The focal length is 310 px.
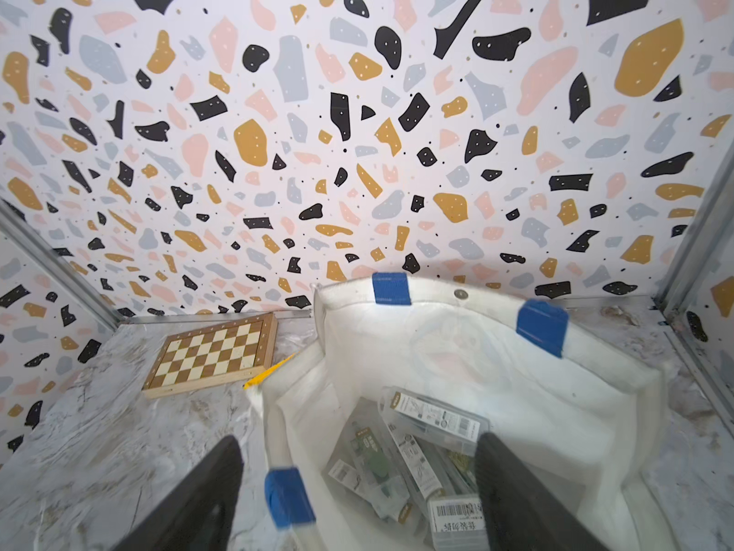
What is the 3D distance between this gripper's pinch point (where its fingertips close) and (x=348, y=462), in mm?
374

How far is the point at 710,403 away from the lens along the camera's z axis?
0.394 meters

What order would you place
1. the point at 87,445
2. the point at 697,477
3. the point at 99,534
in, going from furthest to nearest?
the point at 87,445 > the point at 99,534 > the point at 697,477

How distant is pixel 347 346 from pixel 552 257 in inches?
14.61

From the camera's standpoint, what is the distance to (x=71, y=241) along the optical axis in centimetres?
64.5

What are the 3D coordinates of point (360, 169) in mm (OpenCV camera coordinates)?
(-11, -151, 469)

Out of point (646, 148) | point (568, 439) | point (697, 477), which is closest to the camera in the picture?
point (568, 439)

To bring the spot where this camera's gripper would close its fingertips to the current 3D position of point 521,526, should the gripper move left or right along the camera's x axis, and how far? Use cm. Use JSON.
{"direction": "right", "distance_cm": 3.7}

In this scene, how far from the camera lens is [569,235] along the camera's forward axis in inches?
19.22

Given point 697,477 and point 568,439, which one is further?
point 697,477

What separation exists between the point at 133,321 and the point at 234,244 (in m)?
0.428

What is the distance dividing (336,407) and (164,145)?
0.462m

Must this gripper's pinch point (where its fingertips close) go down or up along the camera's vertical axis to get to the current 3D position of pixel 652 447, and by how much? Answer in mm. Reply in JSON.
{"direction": "down", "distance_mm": 43}

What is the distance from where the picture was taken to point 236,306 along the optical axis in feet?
2.350

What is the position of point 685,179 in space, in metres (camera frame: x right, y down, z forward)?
(0.418, -0.118, 0.414)

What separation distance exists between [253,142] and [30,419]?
73.9 centimetres

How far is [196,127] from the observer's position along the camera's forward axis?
46.0cm

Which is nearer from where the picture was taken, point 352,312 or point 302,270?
point 352,312

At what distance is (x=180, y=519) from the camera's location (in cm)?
6.4

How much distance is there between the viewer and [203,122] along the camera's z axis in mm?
454

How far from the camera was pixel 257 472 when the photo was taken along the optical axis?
0.442 metres

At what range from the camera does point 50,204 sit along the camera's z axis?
23.09 inches

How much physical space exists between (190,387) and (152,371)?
9.4 centimetres

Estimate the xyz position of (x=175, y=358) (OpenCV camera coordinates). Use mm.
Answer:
(-374, 151, 595)

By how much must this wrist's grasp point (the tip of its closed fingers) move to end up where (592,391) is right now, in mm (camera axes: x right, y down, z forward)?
(175, 33, 146)

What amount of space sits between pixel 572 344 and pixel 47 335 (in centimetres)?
97.8

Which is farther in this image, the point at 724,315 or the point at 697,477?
the point at 724,315
